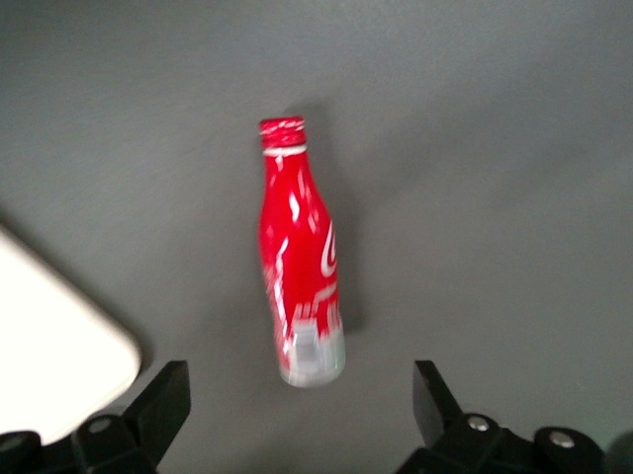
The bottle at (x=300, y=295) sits 247 mm from the camera.
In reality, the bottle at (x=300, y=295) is 49 mm wide.
